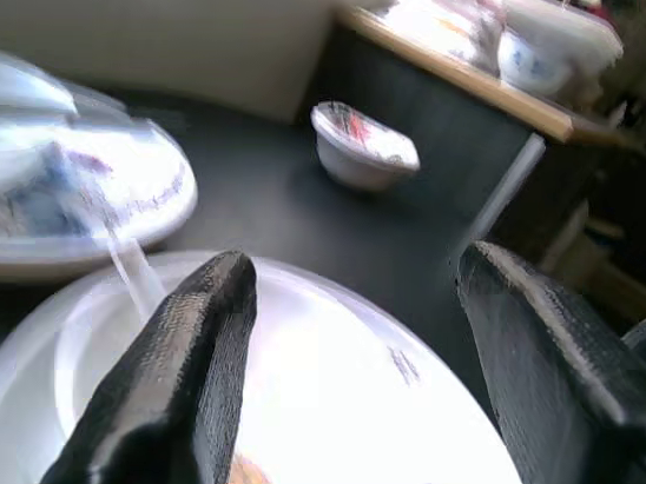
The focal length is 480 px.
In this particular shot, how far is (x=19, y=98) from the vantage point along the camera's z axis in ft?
1.046

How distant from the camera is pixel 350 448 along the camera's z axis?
7.97 inches

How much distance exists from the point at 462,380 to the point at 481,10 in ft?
2.055

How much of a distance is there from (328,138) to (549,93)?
375 millimetres

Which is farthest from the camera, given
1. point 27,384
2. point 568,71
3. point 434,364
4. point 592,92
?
point 592,92

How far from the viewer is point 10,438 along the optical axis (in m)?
0.149

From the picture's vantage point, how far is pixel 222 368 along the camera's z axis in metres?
0.071

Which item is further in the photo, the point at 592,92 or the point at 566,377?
the point at 592,92

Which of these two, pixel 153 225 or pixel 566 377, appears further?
pixel 153 225

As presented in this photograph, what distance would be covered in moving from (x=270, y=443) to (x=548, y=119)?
538 millimetres

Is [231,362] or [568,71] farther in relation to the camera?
[568,71]

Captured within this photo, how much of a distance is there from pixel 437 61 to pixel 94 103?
18.27 inches

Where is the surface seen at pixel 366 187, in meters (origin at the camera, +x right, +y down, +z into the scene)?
(0.048, -0.061, 0.536)

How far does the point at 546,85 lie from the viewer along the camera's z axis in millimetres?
662

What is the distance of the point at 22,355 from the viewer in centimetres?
16.8

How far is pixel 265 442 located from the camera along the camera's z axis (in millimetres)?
194

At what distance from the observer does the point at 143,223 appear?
0.295m

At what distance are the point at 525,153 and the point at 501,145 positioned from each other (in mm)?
32

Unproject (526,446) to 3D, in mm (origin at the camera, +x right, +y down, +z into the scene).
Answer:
(32, 32, 75)

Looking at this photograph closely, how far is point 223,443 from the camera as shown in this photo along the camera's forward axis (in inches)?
2.85

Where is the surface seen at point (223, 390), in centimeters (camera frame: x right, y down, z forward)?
(-1.5, 2.2, 7.2)

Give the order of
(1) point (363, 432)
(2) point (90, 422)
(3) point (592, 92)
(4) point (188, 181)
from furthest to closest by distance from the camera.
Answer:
(3) point (592, 92)
(4) point (188, 181)
(1) point (363, 432)
(2) point (90, 422)
